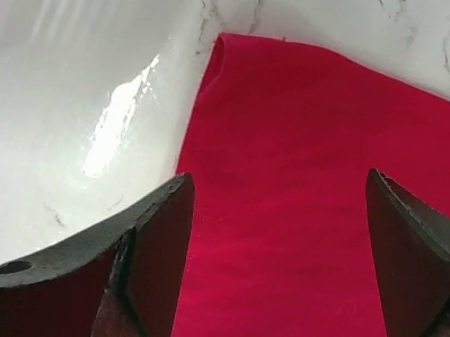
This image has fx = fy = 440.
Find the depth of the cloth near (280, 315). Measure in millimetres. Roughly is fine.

198 mm.

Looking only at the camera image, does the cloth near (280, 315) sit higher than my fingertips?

No.

